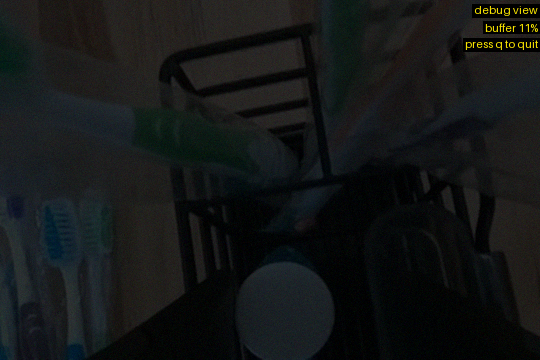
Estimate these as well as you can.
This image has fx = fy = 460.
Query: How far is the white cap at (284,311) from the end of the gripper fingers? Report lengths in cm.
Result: approx 1.9cm
